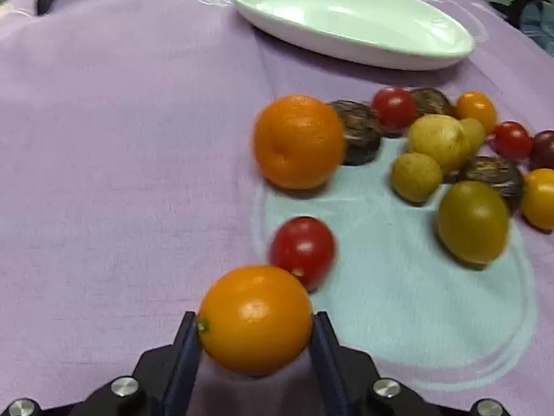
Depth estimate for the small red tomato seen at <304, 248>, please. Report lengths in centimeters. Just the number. 12.9
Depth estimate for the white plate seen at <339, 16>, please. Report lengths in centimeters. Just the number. 32.5
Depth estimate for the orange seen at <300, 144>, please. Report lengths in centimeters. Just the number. 15.1
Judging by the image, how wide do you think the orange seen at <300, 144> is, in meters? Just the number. 0.043
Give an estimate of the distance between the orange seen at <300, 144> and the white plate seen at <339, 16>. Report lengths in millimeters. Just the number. 269
